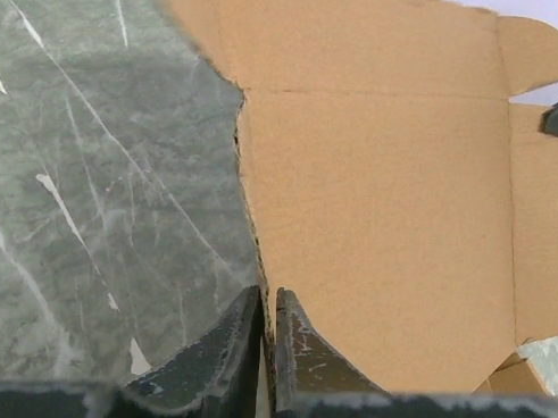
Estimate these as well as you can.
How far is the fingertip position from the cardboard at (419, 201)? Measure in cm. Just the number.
13.8

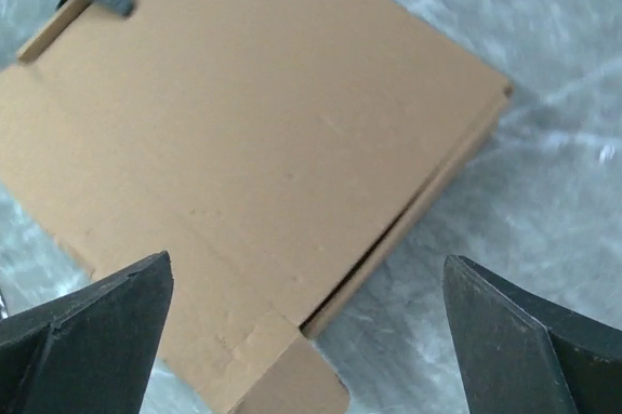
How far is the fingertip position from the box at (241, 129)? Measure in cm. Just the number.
15.7

